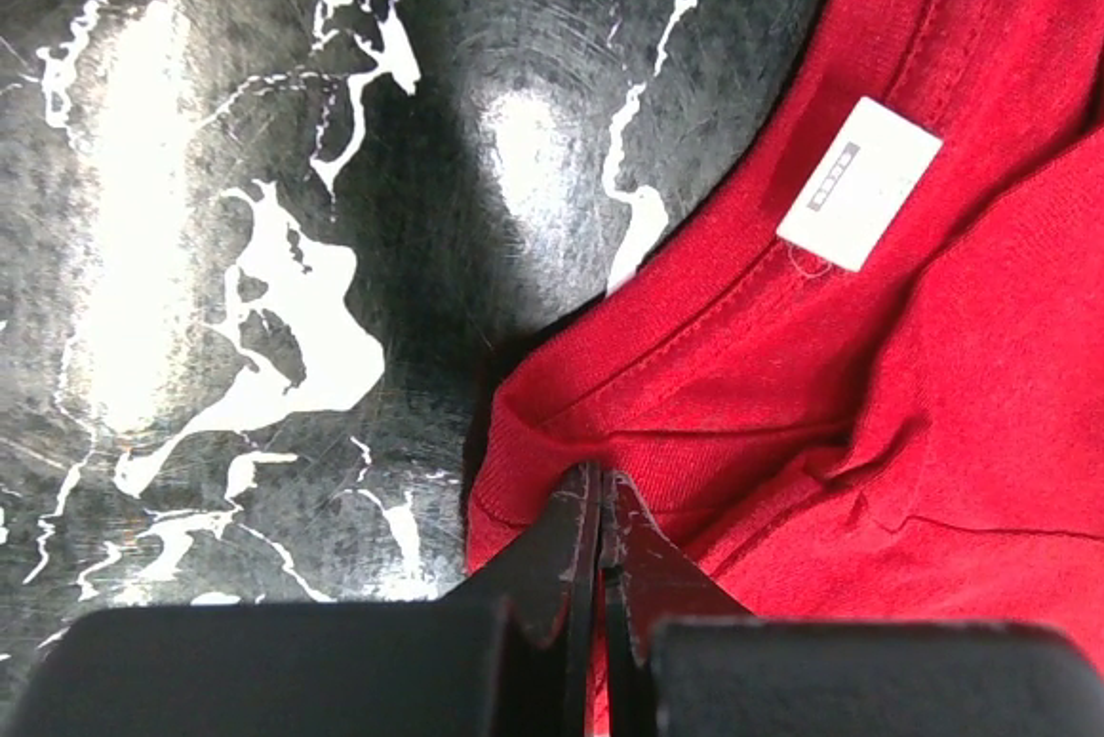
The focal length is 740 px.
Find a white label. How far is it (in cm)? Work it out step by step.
Pixel: (878, 159)
Edge pixels: (816, 254), (902, 119)
Span in pixels = sqrt((902 - 816)^2 + (254 - 119)^2) = 160 px
Real span: about 2.5 cm
Distance = focal length * real span / span in pixels = 740 * 2.5 / 160 = 11.6 cm
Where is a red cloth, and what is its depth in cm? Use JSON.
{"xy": [962, 429], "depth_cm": 17.2}
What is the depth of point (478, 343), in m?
0.131
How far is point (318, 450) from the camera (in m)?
0.131
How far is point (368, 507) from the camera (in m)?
0.140
